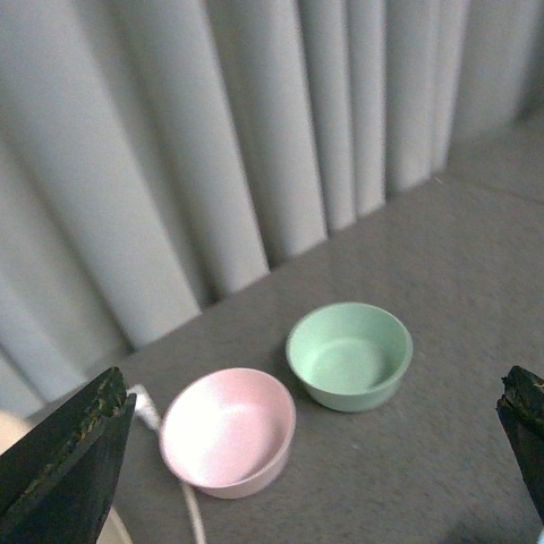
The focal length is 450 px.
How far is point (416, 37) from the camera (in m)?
0.583
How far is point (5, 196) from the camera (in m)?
0.417
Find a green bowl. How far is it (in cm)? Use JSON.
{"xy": [348, 348], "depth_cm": 49.8}
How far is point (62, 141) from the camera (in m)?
0.394
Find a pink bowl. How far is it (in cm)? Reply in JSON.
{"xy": [227, 430], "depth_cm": 44.0}
